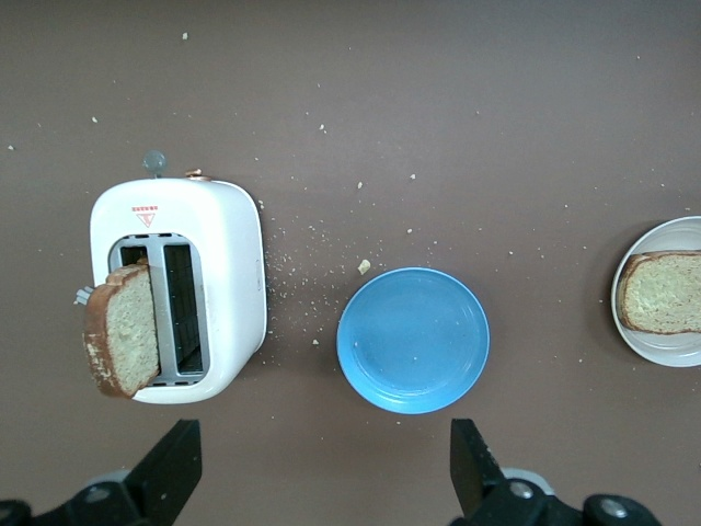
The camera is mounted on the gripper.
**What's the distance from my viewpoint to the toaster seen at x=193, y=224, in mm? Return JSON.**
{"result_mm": 390}

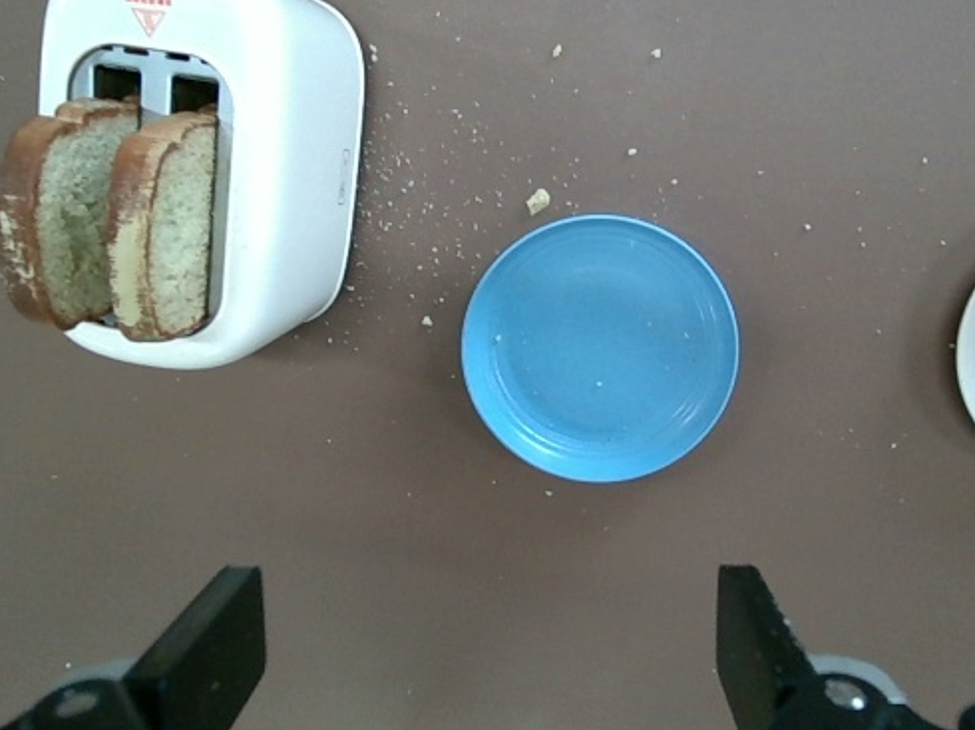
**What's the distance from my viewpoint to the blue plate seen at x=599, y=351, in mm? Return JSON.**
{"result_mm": 570}

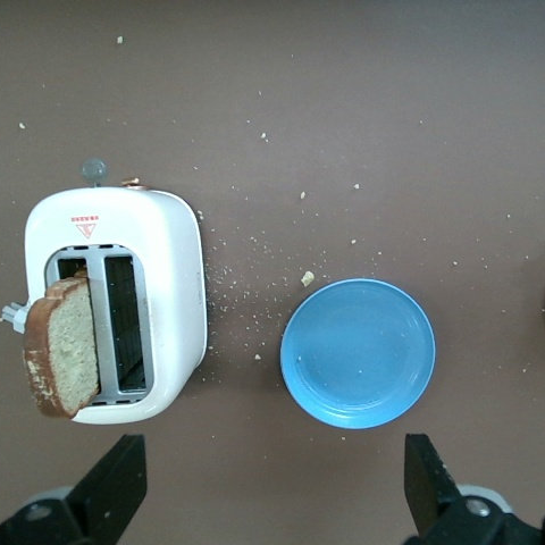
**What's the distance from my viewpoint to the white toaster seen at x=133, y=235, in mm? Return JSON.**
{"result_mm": 387}

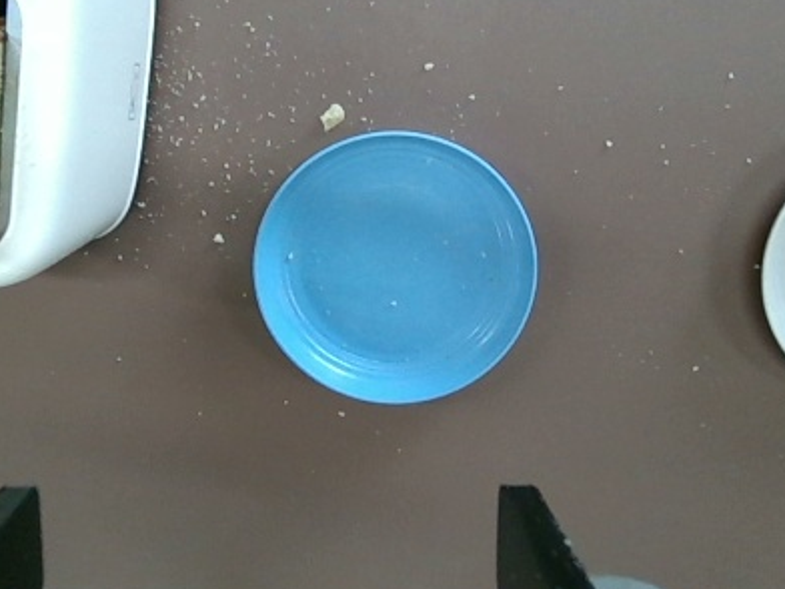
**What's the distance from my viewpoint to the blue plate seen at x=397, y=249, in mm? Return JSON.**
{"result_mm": 559}

